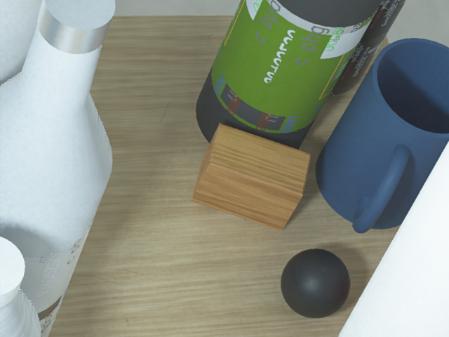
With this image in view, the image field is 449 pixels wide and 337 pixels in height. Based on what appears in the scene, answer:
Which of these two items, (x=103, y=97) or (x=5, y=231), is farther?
(x=103, y=97)

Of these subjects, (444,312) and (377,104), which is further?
(377,104)

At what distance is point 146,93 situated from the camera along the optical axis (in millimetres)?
983

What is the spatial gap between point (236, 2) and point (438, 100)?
1.046 meters

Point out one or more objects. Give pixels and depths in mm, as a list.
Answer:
- ball (315, 283): 891 mm
- mug (387, 139): 901 mm

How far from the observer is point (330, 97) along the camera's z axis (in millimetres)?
1024

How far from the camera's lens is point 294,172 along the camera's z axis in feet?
3.029

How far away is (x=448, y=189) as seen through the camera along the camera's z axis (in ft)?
1.769

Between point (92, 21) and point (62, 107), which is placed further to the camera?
point (62, 107)

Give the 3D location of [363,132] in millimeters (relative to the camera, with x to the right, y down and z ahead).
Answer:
(86, -22, 914)

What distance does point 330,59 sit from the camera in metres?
0.884

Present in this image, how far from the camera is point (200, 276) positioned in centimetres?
91.8

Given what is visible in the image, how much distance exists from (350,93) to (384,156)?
0.419 ft

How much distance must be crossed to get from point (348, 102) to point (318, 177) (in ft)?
0.245

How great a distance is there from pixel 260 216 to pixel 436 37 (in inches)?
45.44

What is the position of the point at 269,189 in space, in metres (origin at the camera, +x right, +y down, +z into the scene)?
(0.028, 0.013, 0.919)

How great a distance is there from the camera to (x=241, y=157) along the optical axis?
3.013 ft

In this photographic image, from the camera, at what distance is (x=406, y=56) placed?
0.936 meters
